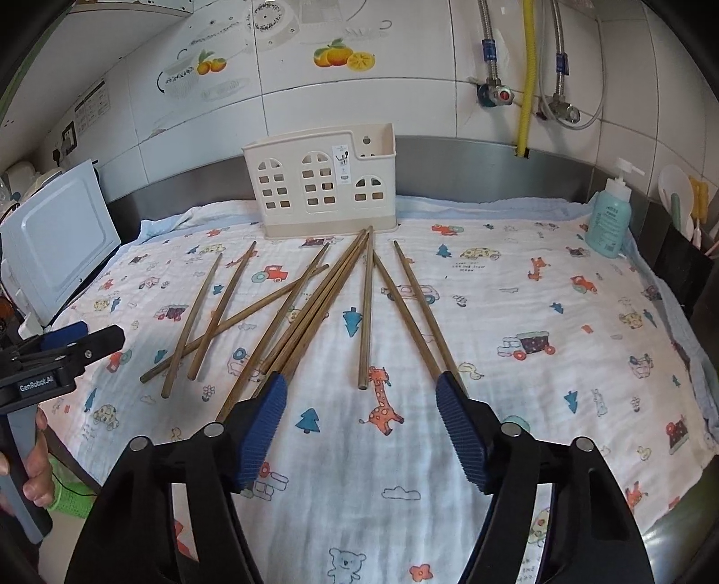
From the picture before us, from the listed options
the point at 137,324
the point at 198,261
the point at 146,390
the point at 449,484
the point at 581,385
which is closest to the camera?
the point at 449,484

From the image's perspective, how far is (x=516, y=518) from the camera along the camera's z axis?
40mm

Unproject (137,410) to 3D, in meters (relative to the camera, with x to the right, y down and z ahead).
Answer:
(-0.201, 0.095, 0.177)

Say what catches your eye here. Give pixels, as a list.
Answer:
- teal soap bottle (609, 216)
- dark utensil caddy (683, 265)
- yellow hose (529, 77)

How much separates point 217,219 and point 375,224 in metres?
0.31

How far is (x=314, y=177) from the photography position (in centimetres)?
31.3

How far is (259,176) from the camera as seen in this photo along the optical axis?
31.7cm

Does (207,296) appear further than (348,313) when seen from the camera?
Yes

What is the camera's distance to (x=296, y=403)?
0.19m

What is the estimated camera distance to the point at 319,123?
0.40m

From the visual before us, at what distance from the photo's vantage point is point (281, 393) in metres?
0.11

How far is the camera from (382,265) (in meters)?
0.30

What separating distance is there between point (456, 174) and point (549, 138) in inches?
8.57

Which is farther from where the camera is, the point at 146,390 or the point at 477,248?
the point at 477,248

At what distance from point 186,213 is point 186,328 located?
0.34 metres

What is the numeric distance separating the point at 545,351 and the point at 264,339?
242mm

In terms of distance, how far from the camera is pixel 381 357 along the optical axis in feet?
0.70

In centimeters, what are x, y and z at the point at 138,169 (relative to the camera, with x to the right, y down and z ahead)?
(-51.5, -31.9, 43.3)
